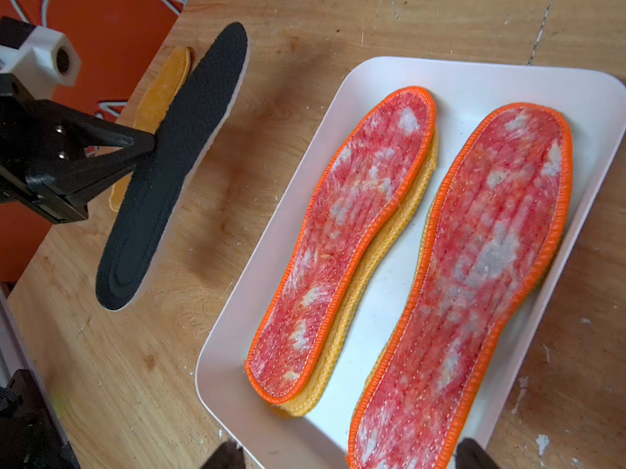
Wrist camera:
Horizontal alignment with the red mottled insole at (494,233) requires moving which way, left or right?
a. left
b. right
b

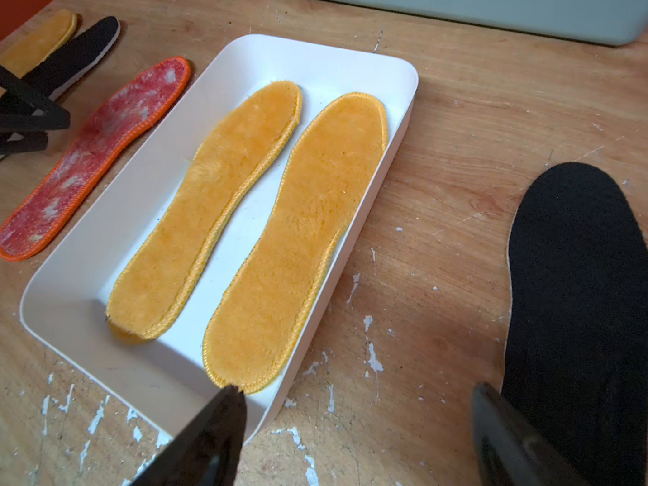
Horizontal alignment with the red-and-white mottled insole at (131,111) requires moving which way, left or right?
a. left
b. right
a

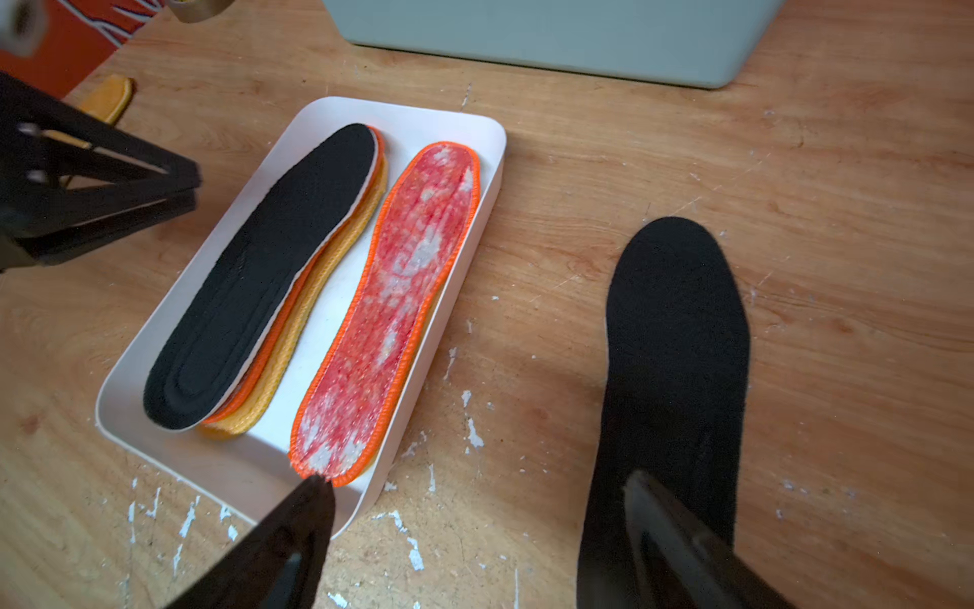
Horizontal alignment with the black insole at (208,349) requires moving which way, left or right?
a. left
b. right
a

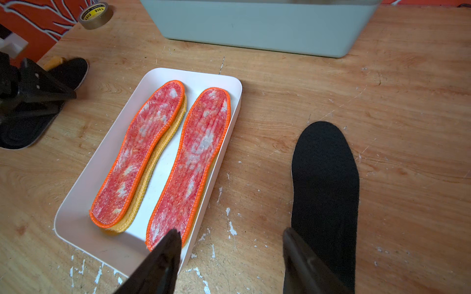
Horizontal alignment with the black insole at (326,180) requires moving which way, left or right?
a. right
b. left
a

